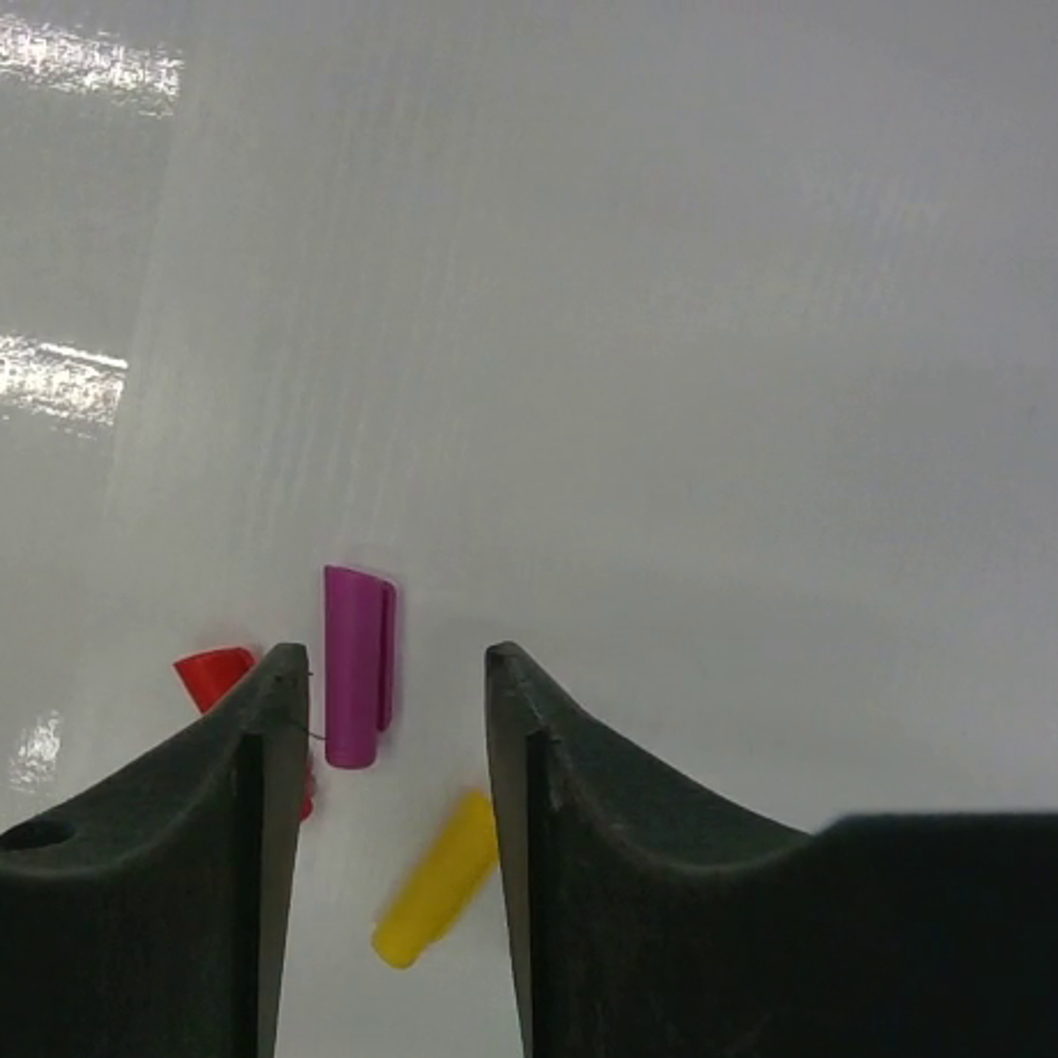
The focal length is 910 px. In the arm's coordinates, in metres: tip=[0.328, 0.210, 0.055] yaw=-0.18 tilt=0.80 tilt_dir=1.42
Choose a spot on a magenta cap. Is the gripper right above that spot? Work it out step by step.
Magenta cap: pixel (358, 598)
Where the gripper would land: (402, 622)
Error right in the picture ≈ -0.008 m
Error up in the picture ≈ 0.006 m
Picture right, in the arm's axes = (cos(yaw), sin(yaw)) = (cos(-0.18), sin(-0.18)) = (0.984, -0.179)
Picture up, in the arm's axes = (-sin(yaw), cos(yaw)) = (0.179, 0.984)
Move = error right * picture right + error up * picture up = -0.008 * (0.984, -0.179) + 0.006 * (0.179, 0.984) = (-0.007, 0.007) m
Target = tip + move = (0.328, 0.210) + (-0.007, 0.007) = (0.321, 0.217) m
Length of the move = sqrt((-0.007)^2 + 0.007^2) = 0.010 m
Lined up (within 0.02 m)? 0.010 < 0.02, so yes
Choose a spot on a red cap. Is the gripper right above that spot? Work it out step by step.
Red cap: pixel (215, 669)
Where the gripper would land: (402, 622)
Error right in the picture ≈ -0.038 m
Error up in the picture ≈ -0.009 m
Picture right, in the arm's axes = (cos(yaw), sin(yaw)) = (cos(-0.18), sin(-0.18)) = (0.984, -0.179)
Picture up, in the arm's axes = (-sin(yaw), cos(yaw)) = (0.179, 0.984)
Move = error right * picture right + error up * picture up = -0.038 * (0.984, -0.179) + (-0.009) * (0.179, 0.984) = (-0.039, -0.002) m
Target = tip + move = (0.328, 0.210) + (-0.039, -0.002) = (0.289, 0.208) m
Length of the move = sqrt((-0.039)^2 + (-0.002)^2) = 0.039 m
Lined up (within 0.02 m)? 0.039 >= 0.02, so no
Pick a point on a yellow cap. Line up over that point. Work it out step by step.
Yellow cap: pixel (457, 863)
Where the gripper would land: (402, 622)
Error right in the picture ≈ 0.011 m
Error up in the picture ≈ -0.052 m
Picture right, in the arm's axes = (cos(yaw), sin(yaw)) = (cos(-0.18), sin(-0.18)) = (0.984, -0.179)
Picture up, in the arm's axes = (-sin(yaw), cos(yaw)) = (0.179, 0.984)
Move = error right * picture right + error up * picture up = 0.011 * (0.984, -0.179) + (-0.052) * (0.179, 0.984) = (0.002, -0.053) m
Target = tip + move = (0.328, 0.210) + (0.002, -0.053) = (0.330, 0.157) m
Length of the move = sqrt(0.002^2 + (-0.053)^2) = 0.053 m
Already lined up (within 0.02 m)? 0.053 >= 0.02, so no
